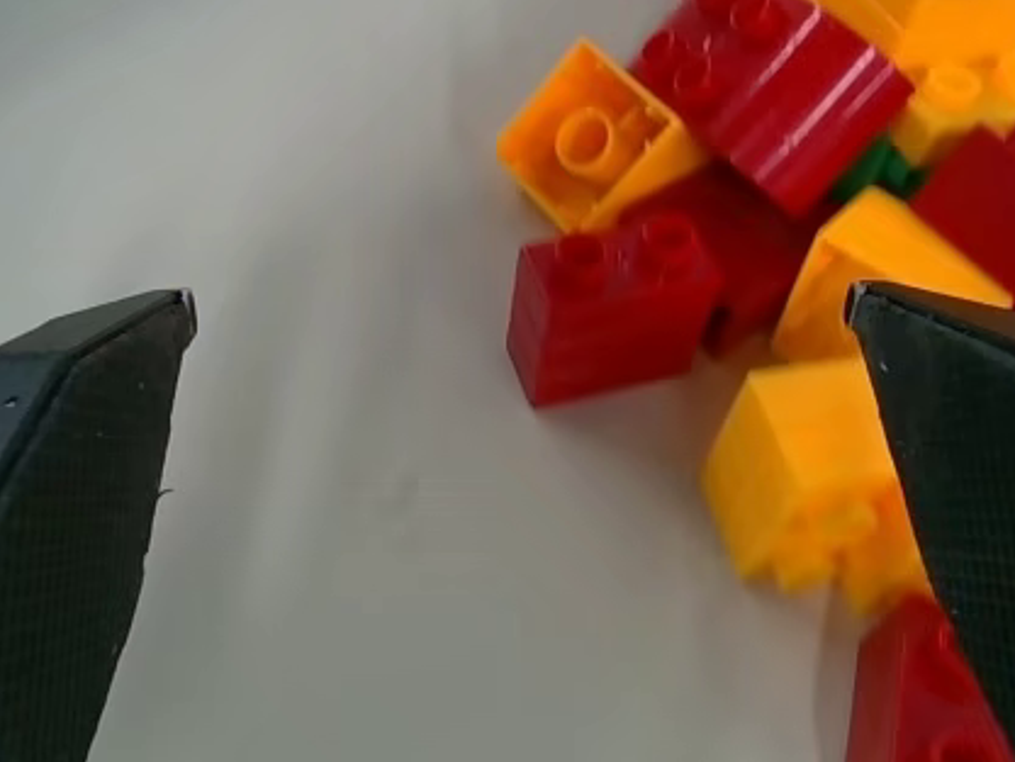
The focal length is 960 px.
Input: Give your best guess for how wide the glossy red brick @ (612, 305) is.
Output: approximately 3.6 cm
